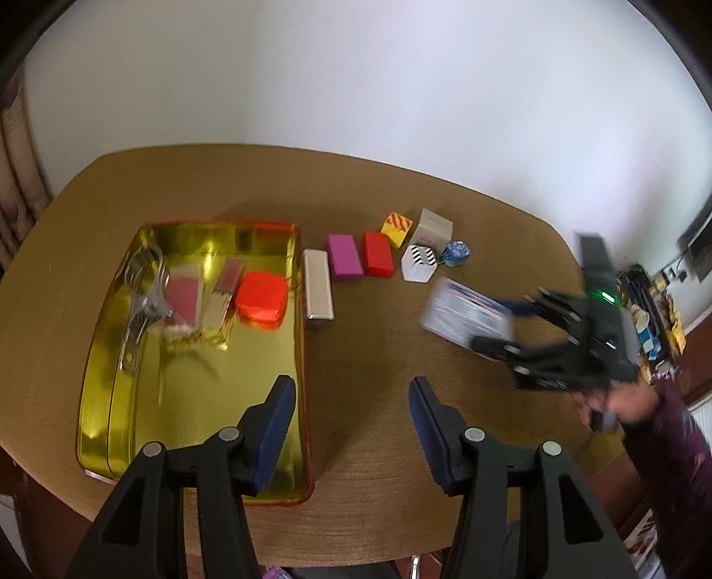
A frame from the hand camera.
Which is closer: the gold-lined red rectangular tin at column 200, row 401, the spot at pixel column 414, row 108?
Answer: the gold-lined red rectangular tin at column 200, row 401
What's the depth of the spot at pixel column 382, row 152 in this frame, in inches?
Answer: about 19.2 inches
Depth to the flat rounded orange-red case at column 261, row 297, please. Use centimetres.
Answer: about 24.6 centimetres
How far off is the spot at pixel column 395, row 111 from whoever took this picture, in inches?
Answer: about 16.3 inches
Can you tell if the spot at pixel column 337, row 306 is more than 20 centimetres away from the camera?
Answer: yes
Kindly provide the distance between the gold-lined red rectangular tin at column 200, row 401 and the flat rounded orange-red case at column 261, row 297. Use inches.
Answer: about 4.4 inches
